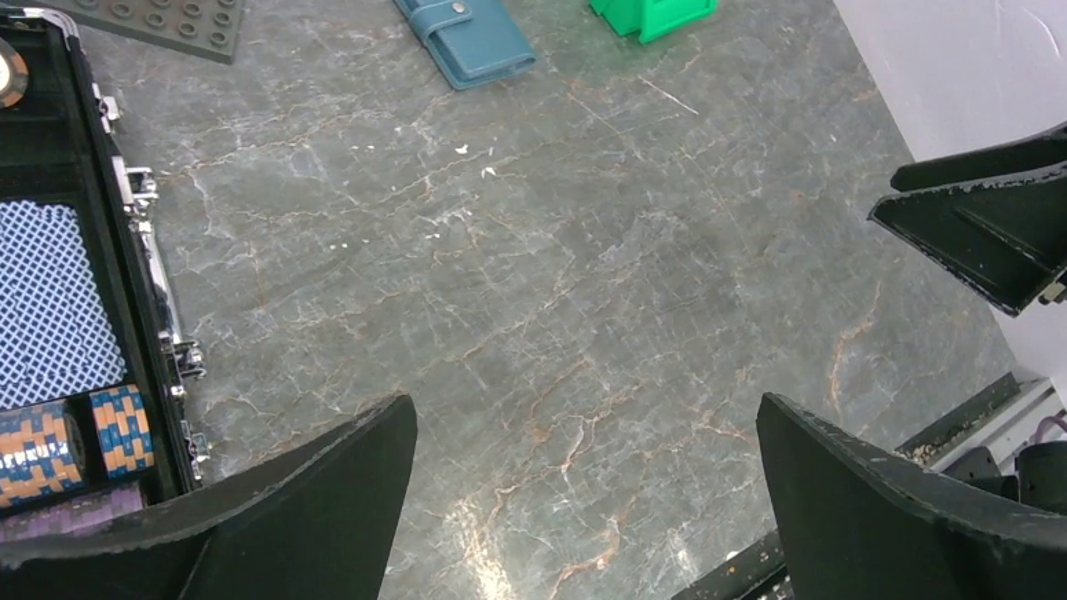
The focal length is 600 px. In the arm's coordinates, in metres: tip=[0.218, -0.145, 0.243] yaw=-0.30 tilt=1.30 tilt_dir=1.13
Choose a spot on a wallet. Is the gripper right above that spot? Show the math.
Wallet: pixel (472, 37)
Spot straight below the gripper: (407, 503)
Offset right in the image ≈ 0.006 m
Offset up in the image ≈ 0.339 m
Image right, in the arm's axes = (cos(yaw), sin(yaw)) = (cos(-0.30), sin(-0.30)) = (0.955, -0.296)
Image up, in the arm's axes = (-sin(yaw), cos(yaw)) = (0.296, 0.955)
Move = offset right * image right + offset up * image up = 0.006 * (0.955, -0.296) + 0.339 * (0.296, 0.955) = (0.106, 0.322) m
Target = tip + move = (0.218, -0.145) + (0.106, 0.322) = (0.324, 0.177) m
Distance to move = sqrt(0.106^2 + 0.322^2) = 0.339 m
Lined up (within 0.02 m)? 0.339 >= 0.02, so no
